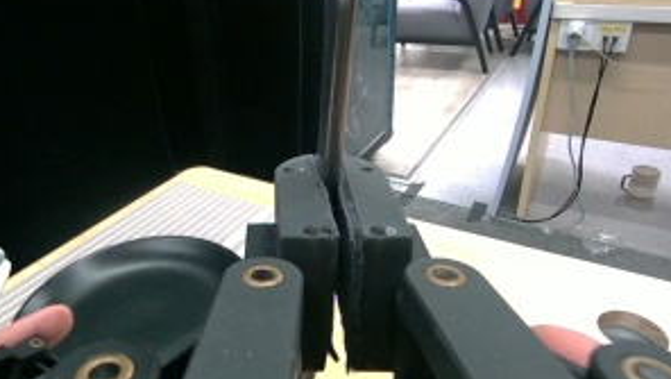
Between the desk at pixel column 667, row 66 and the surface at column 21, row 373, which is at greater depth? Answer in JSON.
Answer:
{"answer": "desk at pixel column 667, row 66"}
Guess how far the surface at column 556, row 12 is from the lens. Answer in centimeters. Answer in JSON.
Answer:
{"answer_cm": 141.8}
